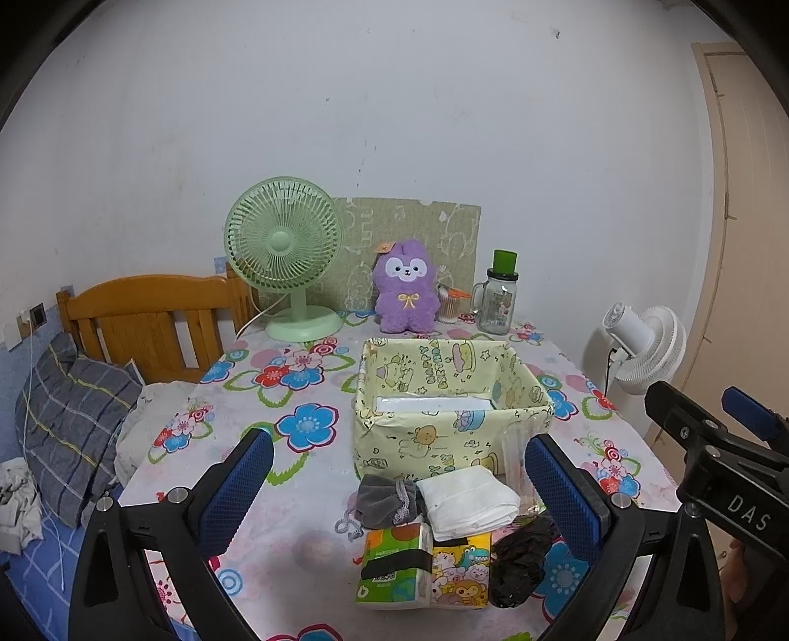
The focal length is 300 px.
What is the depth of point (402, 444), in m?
0.267
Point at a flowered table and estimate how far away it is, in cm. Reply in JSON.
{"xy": [306, 518], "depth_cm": 25.2}
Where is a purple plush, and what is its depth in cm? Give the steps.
Pixel: (407, 286)
Edge pixels: (376, 288), (435, 285)
Size in pixels = sqrt((435 - 376)**2 + (288 - 285)**2) = 59 px
Physical size ~ 12.8 cm
Distance = focal length * physical size / size in pixels = 300 * 12.8 / 59 = 65.1 cm
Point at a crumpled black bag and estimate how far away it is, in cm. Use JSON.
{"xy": [518, 557], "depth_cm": 17.9}
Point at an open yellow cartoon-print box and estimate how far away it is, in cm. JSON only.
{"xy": [451, 400], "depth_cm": 42.1}
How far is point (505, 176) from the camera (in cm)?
64.2
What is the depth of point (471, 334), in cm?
65.9
